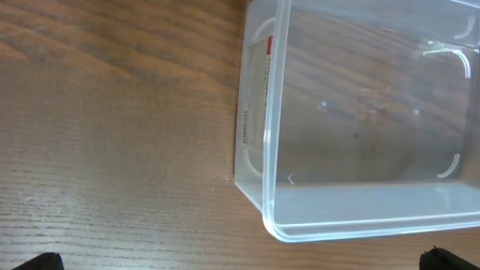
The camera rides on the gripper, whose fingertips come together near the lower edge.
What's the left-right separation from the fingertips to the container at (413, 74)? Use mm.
Right: 170 mm

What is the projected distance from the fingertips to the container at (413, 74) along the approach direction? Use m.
0.298 m

